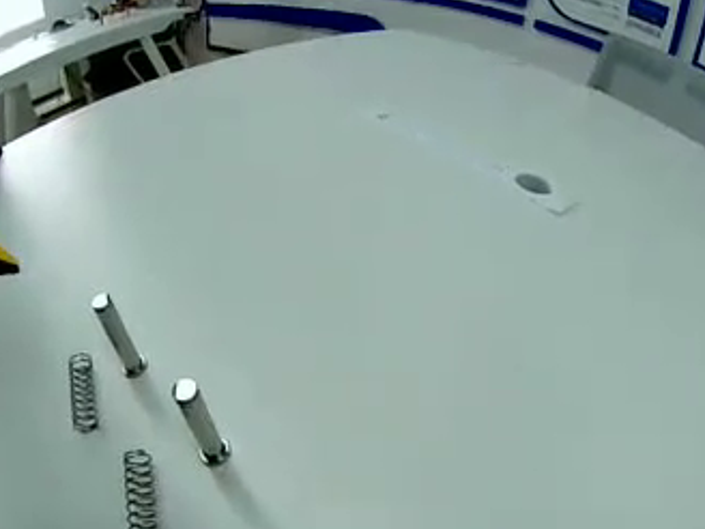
[INFO] more distant: pixel [224, 224] or pixel [534, 168]: pixel [534, 168]
[INFO] pixel [344, 106] depth value: 588 millimetres
[INFO] pixel [278, 259] depth from viewpoint: 333 millimetres
[INFO] pixel [200, 54] to pixel [224, 224] dist: 2505 millimetres
